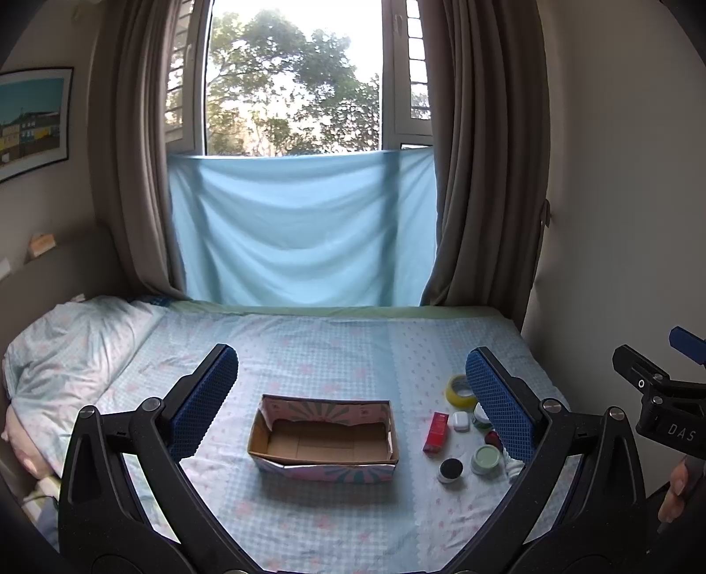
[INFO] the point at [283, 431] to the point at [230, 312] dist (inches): 24.6
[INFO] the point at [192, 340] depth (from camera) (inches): 35.2
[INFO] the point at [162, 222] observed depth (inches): 41.1
